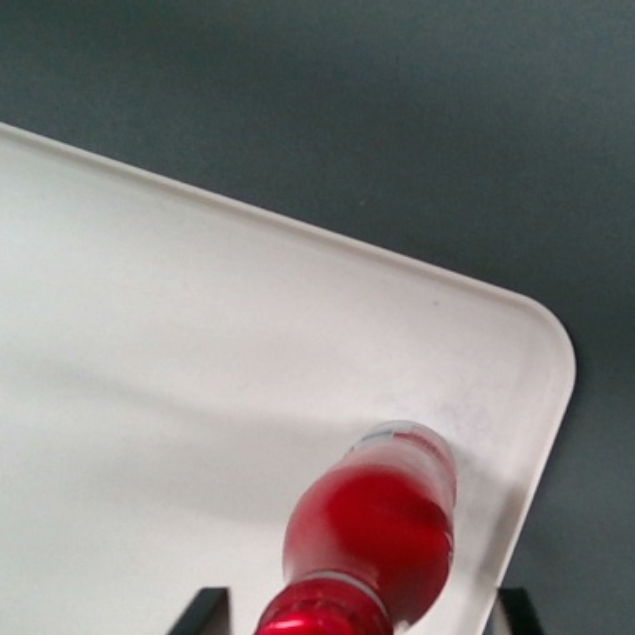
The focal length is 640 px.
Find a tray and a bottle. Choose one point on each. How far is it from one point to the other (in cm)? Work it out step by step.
Tray: pixel (114, 360), depth ≈ 31.6 cm
Bottle: pixel (370, 534), depth ≈ 17.2 cm
Difference across the image ≈ 14.2 cm
Depth difference = 31.6 − 17.2 = 14.4 cm
Straight-line distance = √(difference across the image² + depth difference²) = √(14.2² + 14.4²) = 20.2 cm
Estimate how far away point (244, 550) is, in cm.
31.7
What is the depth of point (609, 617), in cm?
30.9
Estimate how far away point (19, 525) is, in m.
0.324
